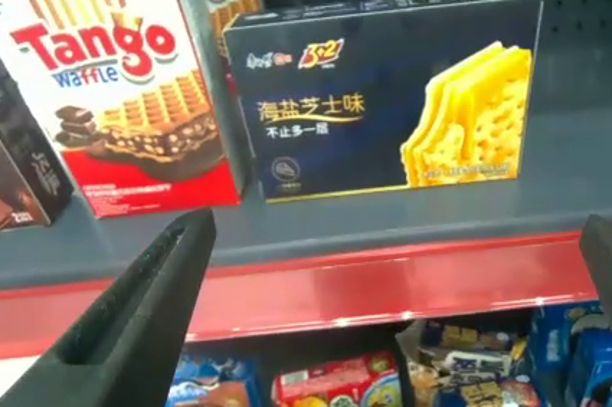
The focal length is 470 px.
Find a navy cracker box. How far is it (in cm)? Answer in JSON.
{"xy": [383, 92], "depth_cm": 25.3}
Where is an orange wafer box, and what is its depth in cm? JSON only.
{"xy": [115, 71], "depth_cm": 23.9}
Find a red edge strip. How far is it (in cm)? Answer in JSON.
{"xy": [428, 279], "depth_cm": 25.2}
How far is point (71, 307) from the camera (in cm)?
25.9
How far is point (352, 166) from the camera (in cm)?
28.0
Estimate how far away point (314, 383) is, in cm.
56.7
